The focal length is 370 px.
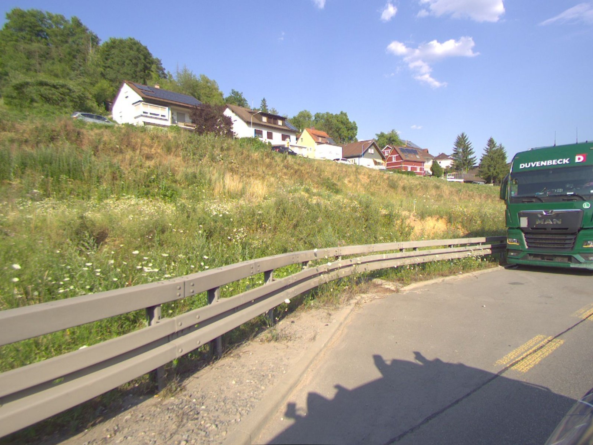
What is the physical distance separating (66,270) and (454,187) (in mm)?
72862

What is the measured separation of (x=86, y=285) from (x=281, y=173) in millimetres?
26591

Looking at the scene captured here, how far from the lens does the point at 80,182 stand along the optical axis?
1729 cm

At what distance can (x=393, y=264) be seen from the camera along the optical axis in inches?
339

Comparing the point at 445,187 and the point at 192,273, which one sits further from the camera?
the point at 445,187

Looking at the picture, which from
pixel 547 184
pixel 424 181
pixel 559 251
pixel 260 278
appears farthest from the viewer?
pixel 424 181

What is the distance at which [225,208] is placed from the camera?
36.0 ft

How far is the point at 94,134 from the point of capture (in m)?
21.3

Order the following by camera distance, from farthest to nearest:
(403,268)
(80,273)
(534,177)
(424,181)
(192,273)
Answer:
(424,181), (534,177), (403,268), (192,273), (80,273)

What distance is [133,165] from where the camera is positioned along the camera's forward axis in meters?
21.2

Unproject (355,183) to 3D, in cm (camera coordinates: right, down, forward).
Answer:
(677, -430, 4253)

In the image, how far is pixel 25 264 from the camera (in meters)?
5.78

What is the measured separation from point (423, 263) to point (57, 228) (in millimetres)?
9084

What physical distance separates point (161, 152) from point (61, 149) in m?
7.12

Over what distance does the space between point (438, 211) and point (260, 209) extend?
14559 mm

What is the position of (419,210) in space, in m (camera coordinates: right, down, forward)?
(6.96, -0.68, 20.81)

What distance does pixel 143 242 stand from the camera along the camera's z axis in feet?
25.6

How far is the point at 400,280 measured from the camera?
861 centimetres

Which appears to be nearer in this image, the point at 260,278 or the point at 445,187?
the point at 260,278

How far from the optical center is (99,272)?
18.2ft

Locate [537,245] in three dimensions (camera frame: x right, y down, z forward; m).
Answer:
(7.01, 0.64, 10.75)

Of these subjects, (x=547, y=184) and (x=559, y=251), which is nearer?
(x=559, y=251)

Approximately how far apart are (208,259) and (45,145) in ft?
54.3
